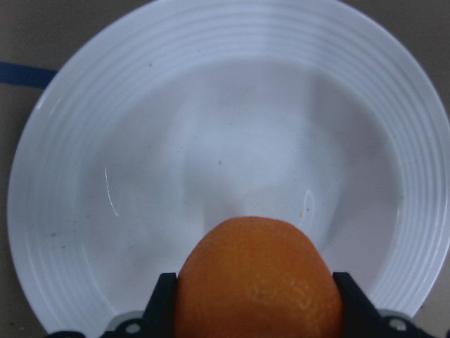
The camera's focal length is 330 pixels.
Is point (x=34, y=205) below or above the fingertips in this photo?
Above.
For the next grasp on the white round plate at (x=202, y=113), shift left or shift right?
Left.
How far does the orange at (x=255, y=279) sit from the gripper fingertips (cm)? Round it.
5 centimeters.
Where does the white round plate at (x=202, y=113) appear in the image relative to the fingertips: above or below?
Above.
